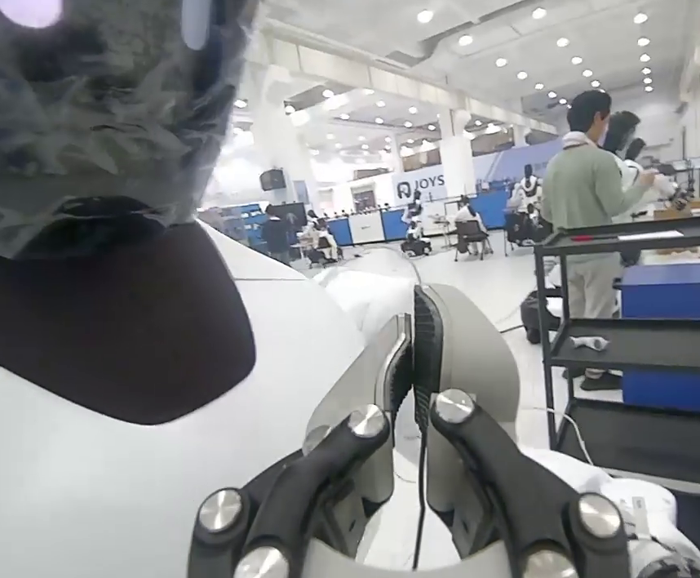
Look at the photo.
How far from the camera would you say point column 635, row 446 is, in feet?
3.8 ft
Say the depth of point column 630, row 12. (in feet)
17.3 ft
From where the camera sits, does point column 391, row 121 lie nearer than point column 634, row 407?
nope
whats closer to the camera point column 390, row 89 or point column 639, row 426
point column 639, row 426
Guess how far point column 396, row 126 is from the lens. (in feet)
20.5 ft
